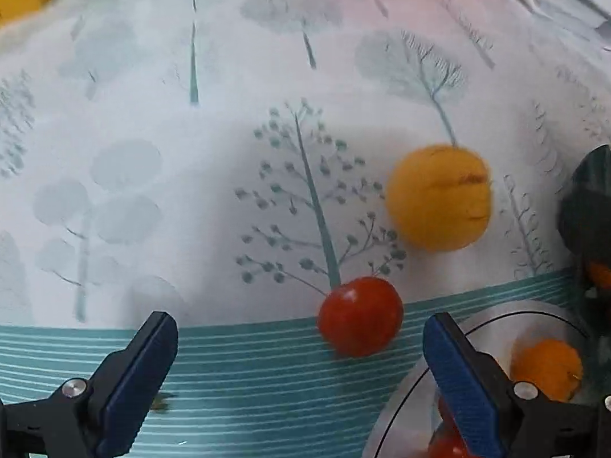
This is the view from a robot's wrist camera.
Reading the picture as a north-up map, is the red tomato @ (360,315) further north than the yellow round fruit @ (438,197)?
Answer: no
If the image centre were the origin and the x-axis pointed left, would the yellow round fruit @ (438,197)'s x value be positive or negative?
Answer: negative
